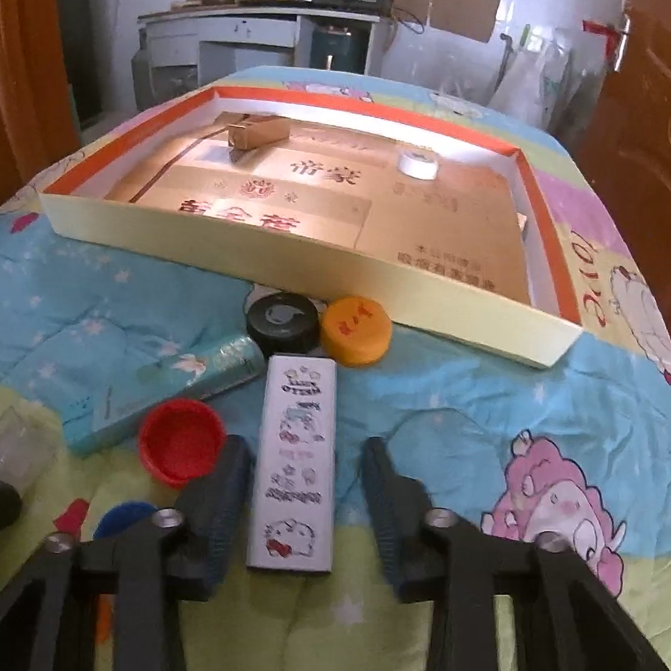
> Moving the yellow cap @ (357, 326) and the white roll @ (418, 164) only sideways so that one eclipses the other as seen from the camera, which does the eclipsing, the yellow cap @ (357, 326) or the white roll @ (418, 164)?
The yellow cap
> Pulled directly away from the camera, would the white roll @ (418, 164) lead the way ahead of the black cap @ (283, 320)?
Yes
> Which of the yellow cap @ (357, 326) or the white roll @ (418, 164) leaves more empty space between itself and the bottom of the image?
The white roll
